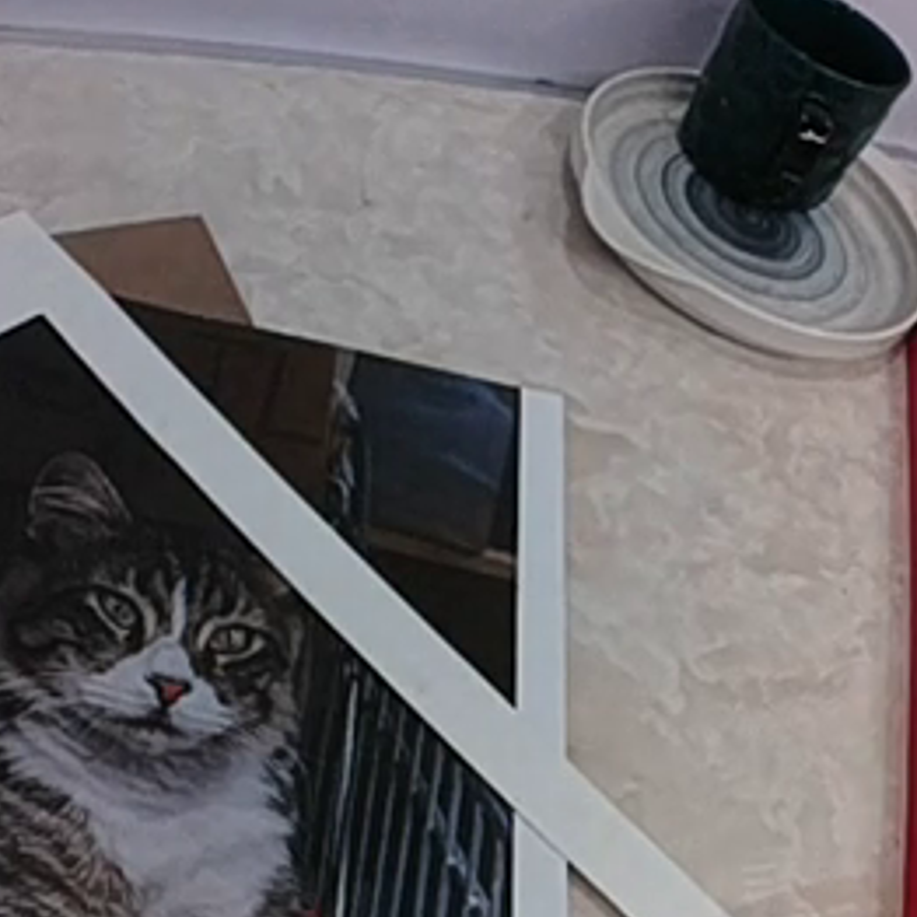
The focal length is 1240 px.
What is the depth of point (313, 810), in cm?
33.4
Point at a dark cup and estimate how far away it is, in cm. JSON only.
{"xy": [803, 78], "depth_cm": 51.2}
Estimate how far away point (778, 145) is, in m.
0.541
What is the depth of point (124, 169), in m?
0.465
